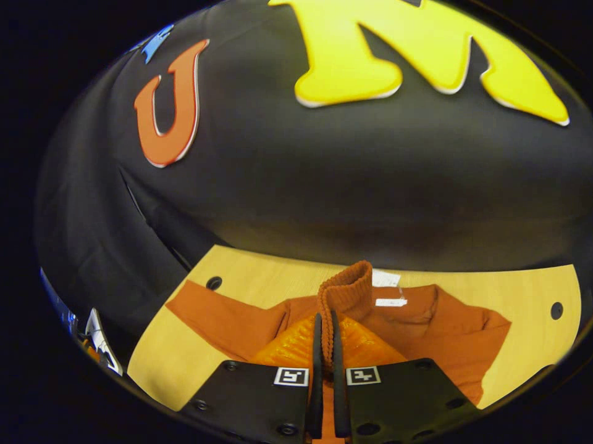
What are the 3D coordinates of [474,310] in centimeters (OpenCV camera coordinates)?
(29.8, 17.6, 20.4)

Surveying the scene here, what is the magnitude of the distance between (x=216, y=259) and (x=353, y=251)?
0.433 meters

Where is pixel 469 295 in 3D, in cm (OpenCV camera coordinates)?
(31.9, 15.8, 24.3)

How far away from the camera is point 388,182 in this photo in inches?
8.97

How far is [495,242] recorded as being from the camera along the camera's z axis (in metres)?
0.204

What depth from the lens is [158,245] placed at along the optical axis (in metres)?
0.686

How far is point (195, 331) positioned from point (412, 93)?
628 millimetres

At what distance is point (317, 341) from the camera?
0.089m

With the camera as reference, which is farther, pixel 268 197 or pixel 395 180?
pixel 268 197

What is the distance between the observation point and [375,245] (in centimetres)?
32.2

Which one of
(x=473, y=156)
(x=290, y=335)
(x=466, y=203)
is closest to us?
(x=290, y=335)

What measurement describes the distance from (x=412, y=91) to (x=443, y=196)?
0.512ft

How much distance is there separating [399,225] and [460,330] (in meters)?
0.236

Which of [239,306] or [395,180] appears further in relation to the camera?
[239,306]

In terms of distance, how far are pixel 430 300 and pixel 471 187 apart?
23.1 centimetres

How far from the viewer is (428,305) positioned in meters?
0.261

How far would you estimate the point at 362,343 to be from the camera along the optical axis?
0.271 ft

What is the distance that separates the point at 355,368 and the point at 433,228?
26.7 centimetres

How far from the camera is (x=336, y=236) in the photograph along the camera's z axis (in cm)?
34.0

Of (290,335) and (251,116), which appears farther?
(251,116)

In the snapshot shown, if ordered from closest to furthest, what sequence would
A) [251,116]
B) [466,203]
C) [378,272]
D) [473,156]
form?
[473,156]
[466,203]
[251,116]
[378,272]

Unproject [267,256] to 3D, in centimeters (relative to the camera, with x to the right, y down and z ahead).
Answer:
(-8.0, 10.3, 52.1)

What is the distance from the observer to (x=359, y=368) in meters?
0.056
